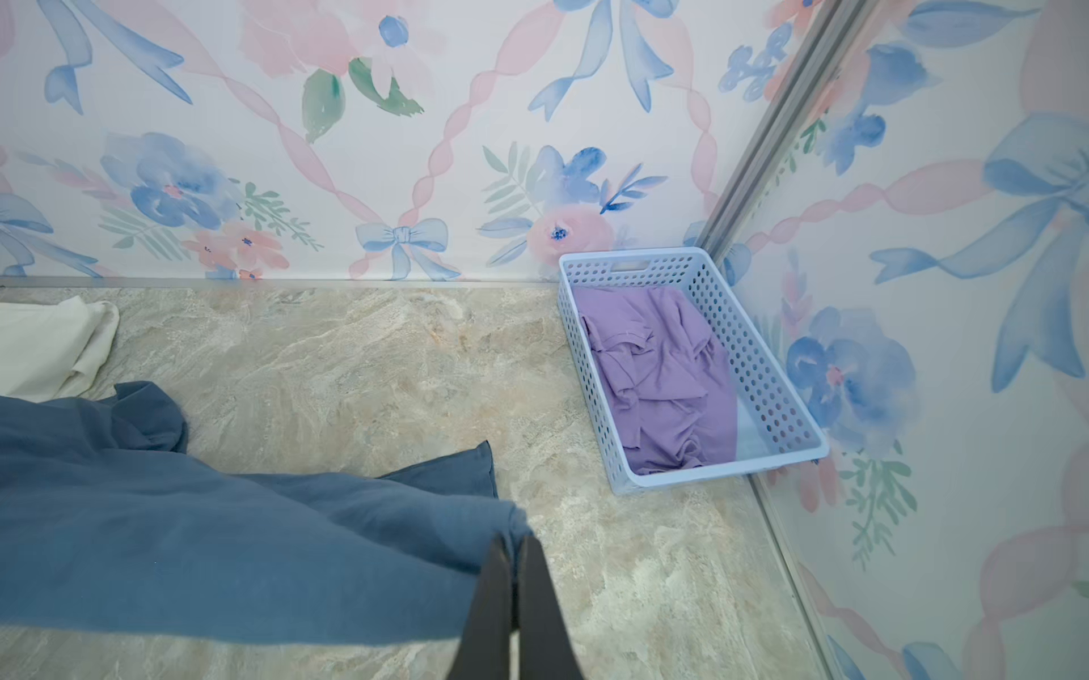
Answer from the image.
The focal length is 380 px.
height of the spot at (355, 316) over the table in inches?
0.0 in
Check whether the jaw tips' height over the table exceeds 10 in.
Yes
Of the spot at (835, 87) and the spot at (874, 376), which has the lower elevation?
The spot at (874, 376)
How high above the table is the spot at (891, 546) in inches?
3.6 in
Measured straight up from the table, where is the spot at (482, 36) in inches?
12.9 in
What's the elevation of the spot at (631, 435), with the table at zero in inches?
0.6 in
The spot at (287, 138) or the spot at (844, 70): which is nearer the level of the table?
The spot at (287, 138)
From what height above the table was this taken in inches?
18.7 in
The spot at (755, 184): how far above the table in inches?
7.8 in
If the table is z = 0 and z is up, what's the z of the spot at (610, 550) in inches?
0.0 in
